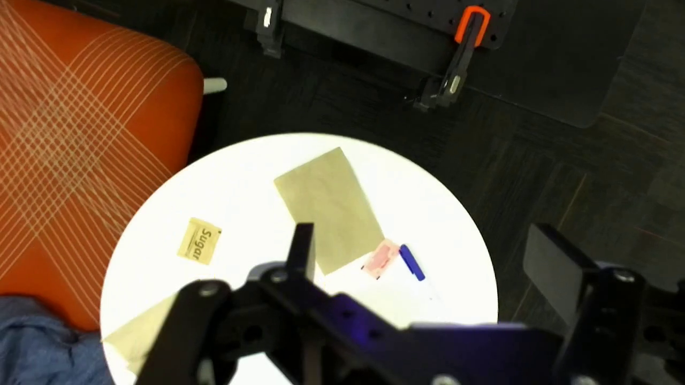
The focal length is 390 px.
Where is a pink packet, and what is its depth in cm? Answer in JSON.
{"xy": [386, 253], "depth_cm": 58.8}
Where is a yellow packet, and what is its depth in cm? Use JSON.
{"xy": [203, 233], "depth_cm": 55.9}
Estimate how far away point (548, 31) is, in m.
0.456
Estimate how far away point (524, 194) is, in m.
1.384
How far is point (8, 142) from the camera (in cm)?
77.9
